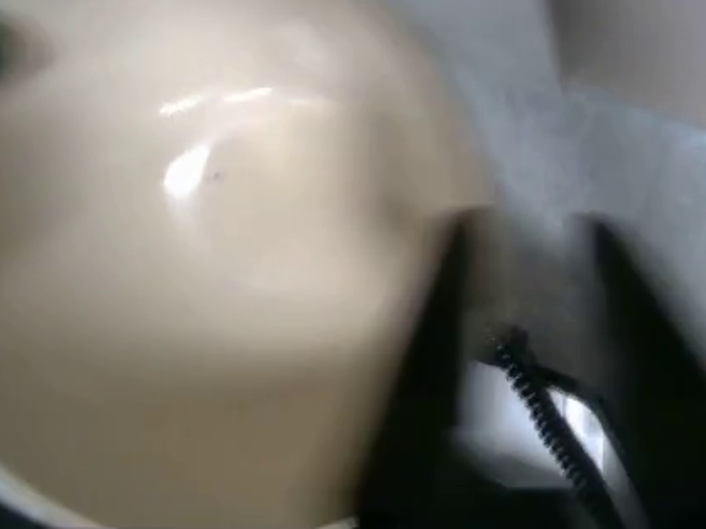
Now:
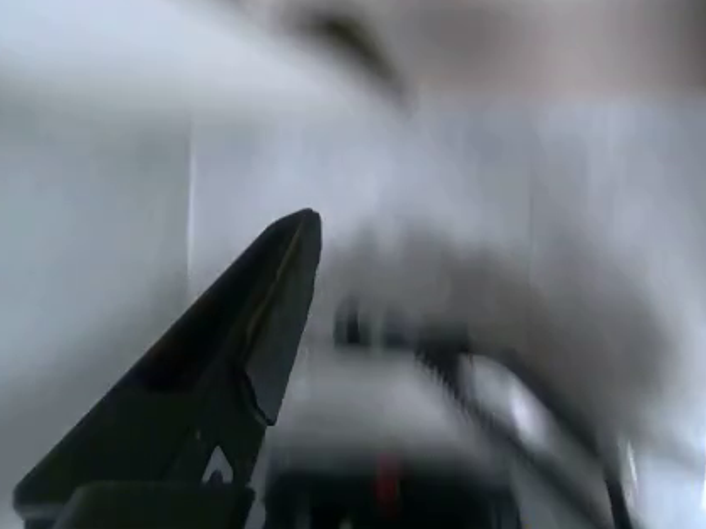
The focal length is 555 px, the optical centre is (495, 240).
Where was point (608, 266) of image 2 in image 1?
[704, 316]
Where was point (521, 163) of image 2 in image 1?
[645, 178]
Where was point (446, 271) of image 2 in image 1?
[527, 264]
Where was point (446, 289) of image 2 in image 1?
[520, 283]
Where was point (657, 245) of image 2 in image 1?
out of view
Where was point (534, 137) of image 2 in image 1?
[669, 156]
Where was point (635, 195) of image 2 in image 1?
out of view
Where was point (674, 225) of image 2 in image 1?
out of view
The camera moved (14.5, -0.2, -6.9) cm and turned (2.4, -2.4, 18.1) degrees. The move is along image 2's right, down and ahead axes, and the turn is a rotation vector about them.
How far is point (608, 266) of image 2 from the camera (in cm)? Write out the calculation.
Same point in image 1: (704, 316)
Lens distortion: small
With the camera's turn undone = (704, 316) rotated by (-2.4, 2.4, -18.1) degrees = (749, 267)
Disparity in x = 749 − 608 = 141 px
Pixels from centre = 749 − 495 = 254 px
Depth = (focal length × move right − pixels from centre × move ahead) / disparity = (555 × 14.5 − 254 × (-6.9)) / 141 = (8047.5 − (-1752.6)) / 141 = 9800.1 / 141 = 69.5 cm
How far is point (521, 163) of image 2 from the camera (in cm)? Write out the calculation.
Same point in image 1: (645, 178)
Lens distortion: small
With the camera's turn undone = (645, 178) rotated by (-2.4, 2.4, -18.1) degrees = (646, 153)
Disparity in x = 646 − 521 = 125 px
Pixels from centre = 646 − 495 = 151 px
Depth = (focal length × move right − pixels from centre × move ahead) / disparity = (555 × 14.5 − 151 × (-6.9)) / 125 = (8047.5 − (-1041.9)) / 125 = 9089.4 / 125 = 72.7 cm
